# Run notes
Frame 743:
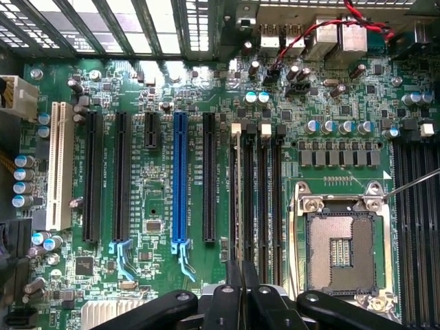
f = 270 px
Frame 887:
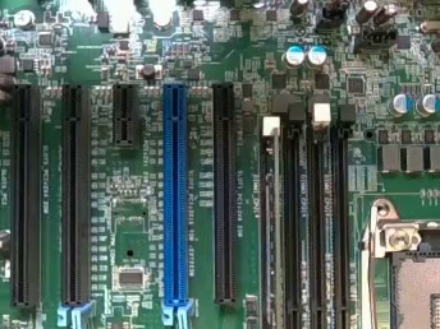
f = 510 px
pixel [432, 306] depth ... 21 centimetres
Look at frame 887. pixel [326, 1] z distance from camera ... 22 centimetres
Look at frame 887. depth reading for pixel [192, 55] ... 22 centimetres
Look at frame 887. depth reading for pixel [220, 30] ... 22 centimetres
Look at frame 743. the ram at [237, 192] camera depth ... 19 centimetres
